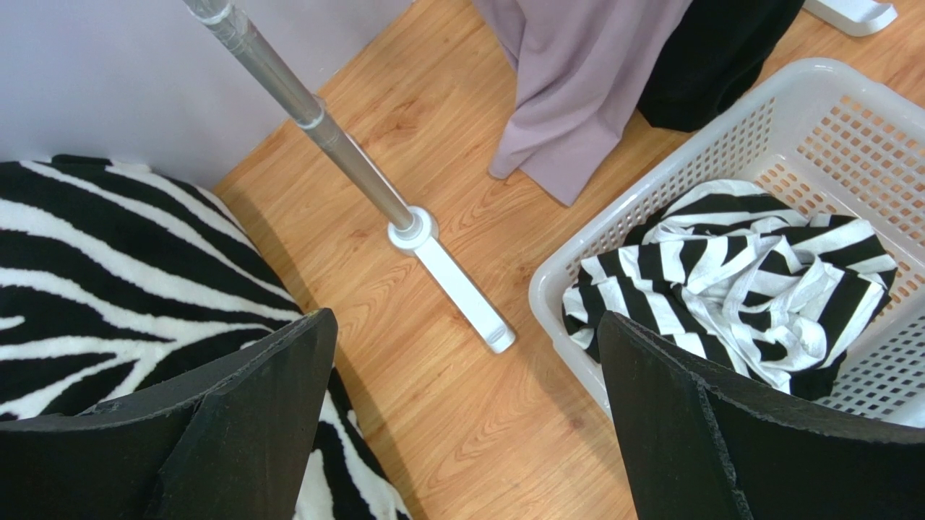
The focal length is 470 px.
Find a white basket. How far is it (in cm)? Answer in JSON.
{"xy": [820, 138], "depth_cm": 44.8}
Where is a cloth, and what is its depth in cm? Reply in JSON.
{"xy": [756, 282], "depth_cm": 38.0}
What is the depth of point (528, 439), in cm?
49.4
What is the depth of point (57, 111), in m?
0.516
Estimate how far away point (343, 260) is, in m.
0.615
